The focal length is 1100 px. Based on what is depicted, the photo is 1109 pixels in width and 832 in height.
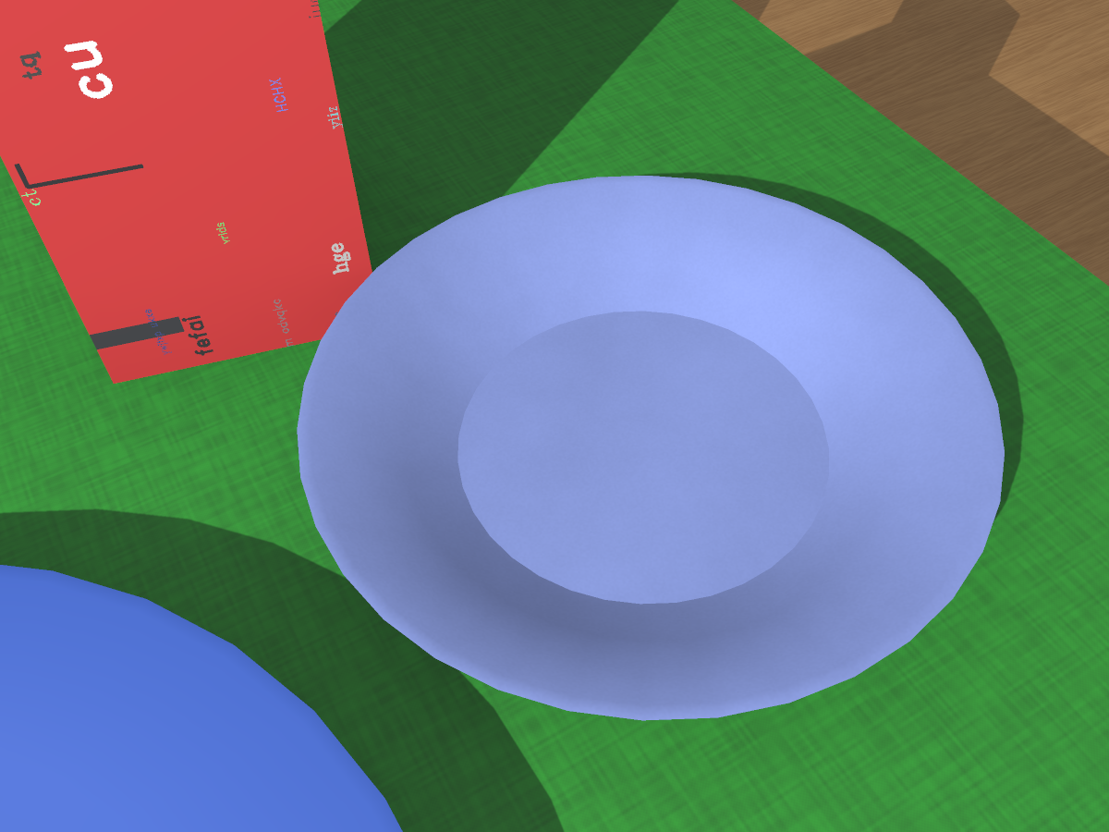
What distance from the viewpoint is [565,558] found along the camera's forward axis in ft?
0.82

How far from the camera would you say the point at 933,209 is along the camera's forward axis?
32.9 centimetres

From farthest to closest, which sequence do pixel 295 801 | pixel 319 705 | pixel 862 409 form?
1. pixel 862 409
2. pixel 319 705
3. pixel 295 801

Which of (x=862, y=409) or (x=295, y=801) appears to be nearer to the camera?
(x=295, y=801)

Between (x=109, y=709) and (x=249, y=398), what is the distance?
95mm

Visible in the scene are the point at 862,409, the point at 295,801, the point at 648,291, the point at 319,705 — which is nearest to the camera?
the point at 295,801

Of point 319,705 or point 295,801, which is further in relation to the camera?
point 319,705

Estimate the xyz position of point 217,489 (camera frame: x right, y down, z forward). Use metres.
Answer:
(-0.082, 0.018, 0.269)

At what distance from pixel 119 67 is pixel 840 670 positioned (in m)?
0.19

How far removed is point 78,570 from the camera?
10.04 inches

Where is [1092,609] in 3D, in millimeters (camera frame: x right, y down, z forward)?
(118, 43, 243)

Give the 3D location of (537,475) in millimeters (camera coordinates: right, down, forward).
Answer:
(-4, 14, 264)

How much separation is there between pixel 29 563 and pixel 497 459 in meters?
0.11

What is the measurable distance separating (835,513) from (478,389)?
94 millimetres

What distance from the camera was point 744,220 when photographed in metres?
0.30

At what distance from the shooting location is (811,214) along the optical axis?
0.29 m

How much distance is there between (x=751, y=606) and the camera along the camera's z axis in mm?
236

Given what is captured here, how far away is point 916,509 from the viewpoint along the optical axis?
0.24 meters

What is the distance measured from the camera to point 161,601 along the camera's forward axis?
24.9 cm

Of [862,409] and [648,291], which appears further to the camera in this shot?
[648,291]

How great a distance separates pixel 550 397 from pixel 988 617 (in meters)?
0.11

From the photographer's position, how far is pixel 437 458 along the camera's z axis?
26.6 centimetres

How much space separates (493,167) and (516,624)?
6.67 inches
